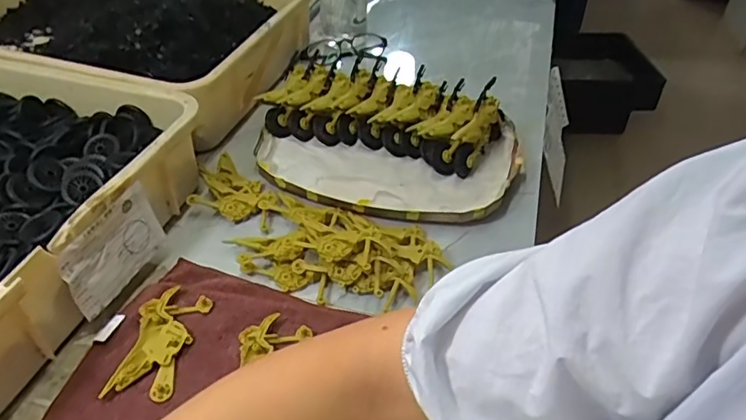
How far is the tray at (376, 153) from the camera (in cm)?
65.5
